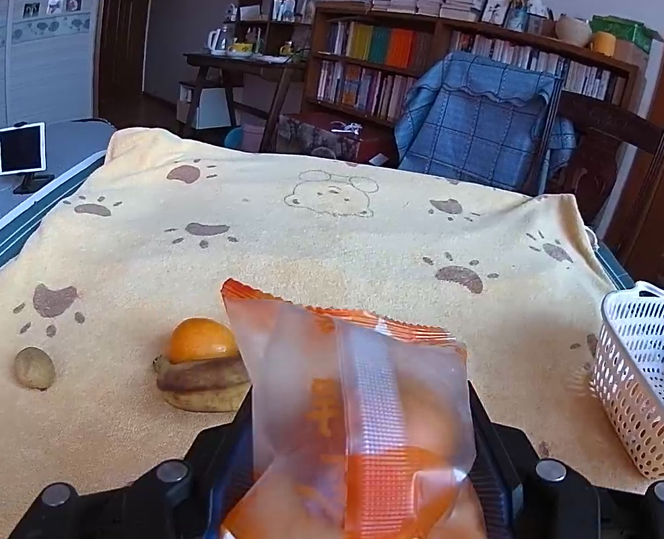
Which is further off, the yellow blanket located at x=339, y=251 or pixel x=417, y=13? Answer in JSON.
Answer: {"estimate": "pixel x=417, y=13"}
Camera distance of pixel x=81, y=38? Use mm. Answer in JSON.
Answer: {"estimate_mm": 2610}
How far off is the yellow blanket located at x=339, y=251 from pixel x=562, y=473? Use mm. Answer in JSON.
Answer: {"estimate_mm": 314}
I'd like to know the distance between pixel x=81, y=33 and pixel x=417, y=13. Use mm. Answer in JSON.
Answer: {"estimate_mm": 2849}
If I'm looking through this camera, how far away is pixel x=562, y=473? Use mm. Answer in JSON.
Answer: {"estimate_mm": 67}
